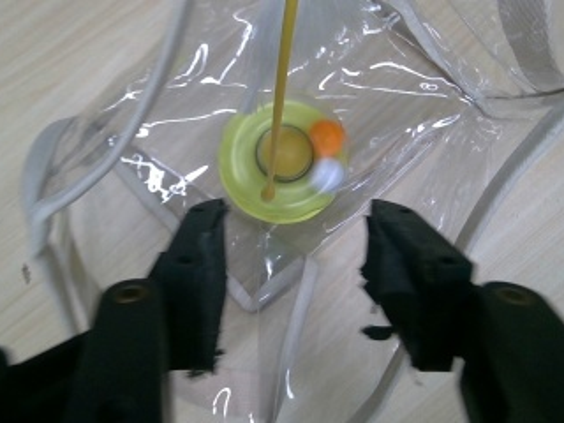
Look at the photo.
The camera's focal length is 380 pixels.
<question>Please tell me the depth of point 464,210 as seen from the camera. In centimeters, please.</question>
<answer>30.5</answer>
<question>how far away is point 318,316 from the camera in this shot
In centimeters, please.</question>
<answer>29.9</answer>
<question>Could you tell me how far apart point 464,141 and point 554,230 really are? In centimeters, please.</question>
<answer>9.8</answer>
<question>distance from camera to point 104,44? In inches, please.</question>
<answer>11.8</answer>
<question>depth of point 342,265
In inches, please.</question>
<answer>11.8</answer>
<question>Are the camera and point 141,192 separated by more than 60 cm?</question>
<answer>Nope.</answer>
